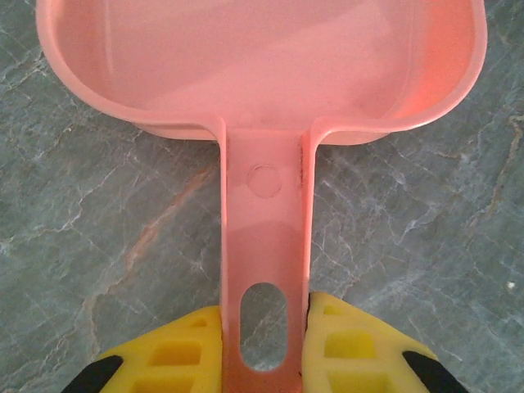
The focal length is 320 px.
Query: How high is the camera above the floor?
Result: 142 millimeters
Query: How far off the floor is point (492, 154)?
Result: 0 millimeters
